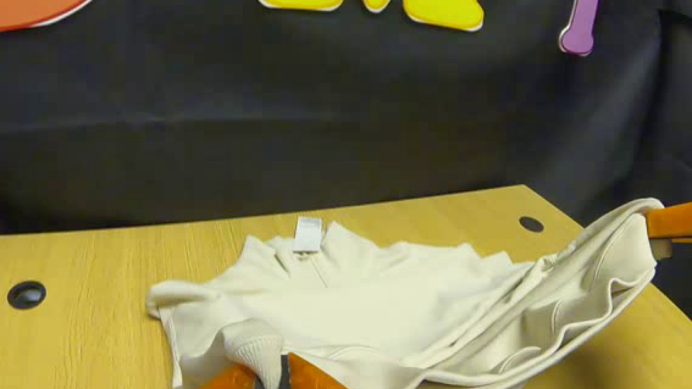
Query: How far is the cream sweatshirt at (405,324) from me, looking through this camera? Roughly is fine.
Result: Roughly 40 cm
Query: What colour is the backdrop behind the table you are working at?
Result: The backdrop behind the table is black.
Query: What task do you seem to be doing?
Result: I seem to be folding or spreading out a garment on a table.
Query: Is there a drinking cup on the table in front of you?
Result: No, there is no drinking cup on the table.
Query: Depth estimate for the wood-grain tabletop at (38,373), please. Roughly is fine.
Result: Roughly 24 cm
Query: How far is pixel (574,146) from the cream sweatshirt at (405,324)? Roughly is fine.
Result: Roughly 73 cm
